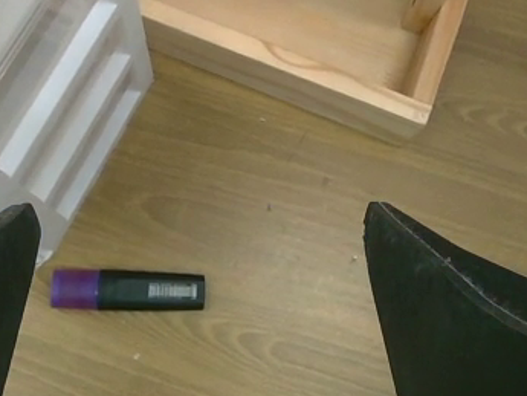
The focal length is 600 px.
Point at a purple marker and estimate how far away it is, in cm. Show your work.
Location: (77, 288)
Opposite edges: (51, 289), (205, 289)
Size in the image = 205 − 51 = 154 px
True size ≈ 10.5 cm
Distance from the camera = focal length × true size / size in the image = 600 × 10.5 / 154 = 40.9 cm
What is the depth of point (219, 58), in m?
0.443
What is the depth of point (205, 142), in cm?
45.6
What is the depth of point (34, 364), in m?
0.406
